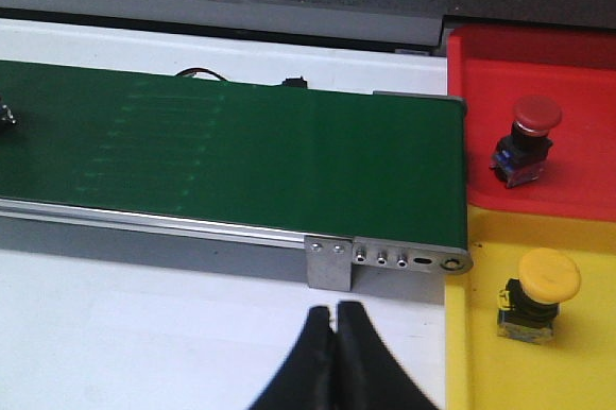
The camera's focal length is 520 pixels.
> After mirroring the image top-to-bottom, on which side of the gripper, right or left, would the red button at (537,113) sit?
1) right 2) left
1
> If the yellow button at (549,275) were pushed directly away from the centre of the photo, which way would it move in the image, right or left?
1) left 2) right
2
> To find the red button at (537,113) in a copy of this photo rotated 180 degrees, should you look on the left or right?
1) right 2) left
2
